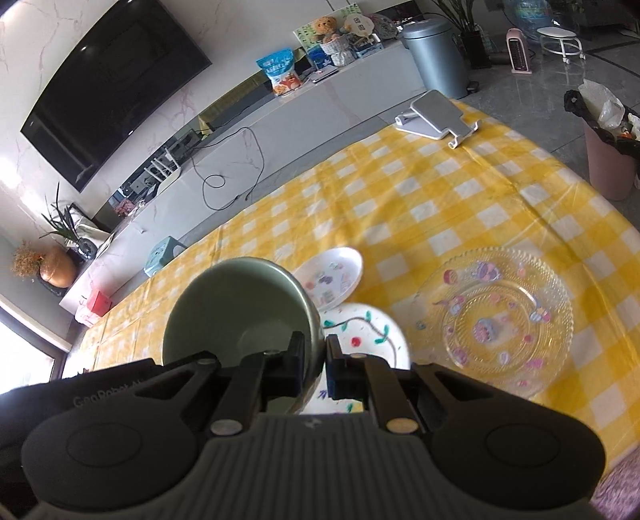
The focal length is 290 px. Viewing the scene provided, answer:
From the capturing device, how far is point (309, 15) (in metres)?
1.150

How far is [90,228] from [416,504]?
2.322 metres

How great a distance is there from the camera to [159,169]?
1.565 meters

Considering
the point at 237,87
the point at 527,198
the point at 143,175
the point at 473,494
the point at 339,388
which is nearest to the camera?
the point at 473,494

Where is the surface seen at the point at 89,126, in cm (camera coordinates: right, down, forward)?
(-130.8, -82.7, 121.6)

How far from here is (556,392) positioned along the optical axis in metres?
0.157

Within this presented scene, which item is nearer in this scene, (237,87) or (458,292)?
(458,292)

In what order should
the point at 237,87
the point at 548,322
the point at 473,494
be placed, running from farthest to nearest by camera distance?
the point at 237,87, the point at 548,322, the point at 473,494

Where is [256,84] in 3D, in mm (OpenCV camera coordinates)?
(-328, -1040, 1431)

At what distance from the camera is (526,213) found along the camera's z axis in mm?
255

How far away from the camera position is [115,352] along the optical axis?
0.537 m

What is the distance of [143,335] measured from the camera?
50.5cm

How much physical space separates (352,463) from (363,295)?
0.267 metres

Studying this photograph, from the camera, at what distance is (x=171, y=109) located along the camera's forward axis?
4.534 ft

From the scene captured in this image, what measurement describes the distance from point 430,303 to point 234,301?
0.177 m

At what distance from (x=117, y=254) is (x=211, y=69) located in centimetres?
130.0

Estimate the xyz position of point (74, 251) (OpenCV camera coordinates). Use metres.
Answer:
(-1.858, -0.143, 1.760)

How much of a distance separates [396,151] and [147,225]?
162.6 centimetres

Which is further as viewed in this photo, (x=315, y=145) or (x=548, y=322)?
(x=315, y=145)

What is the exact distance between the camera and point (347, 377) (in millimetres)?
91

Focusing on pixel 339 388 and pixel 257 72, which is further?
pixel 257 72

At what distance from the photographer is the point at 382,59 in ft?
3.885

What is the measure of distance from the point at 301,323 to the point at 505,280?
0.193 meters
